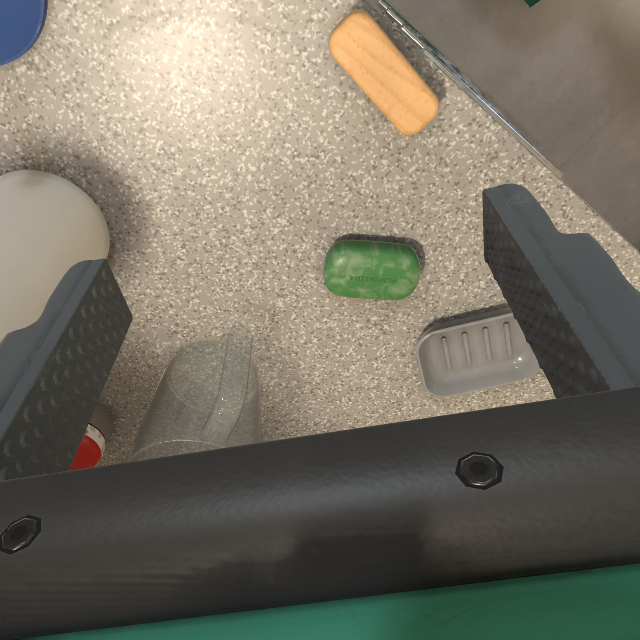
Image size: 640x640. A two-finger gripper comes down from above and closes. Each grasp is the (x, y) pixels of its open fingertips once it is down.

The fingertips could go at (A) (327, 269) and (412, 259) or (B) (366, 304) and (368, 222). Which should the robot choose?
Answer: B

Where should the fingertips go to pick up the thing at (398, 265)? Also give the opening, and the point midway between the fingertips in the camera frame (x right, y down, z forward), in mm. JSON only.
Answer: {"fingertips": [[364, 300], [375, 227]], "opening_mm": 77, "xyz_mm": [46, -50, 527]}

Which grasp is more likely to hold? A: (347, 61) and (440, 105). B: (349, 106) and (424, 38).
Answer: B

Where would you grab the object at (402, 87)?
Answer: [[353, 97], [411, 38]]

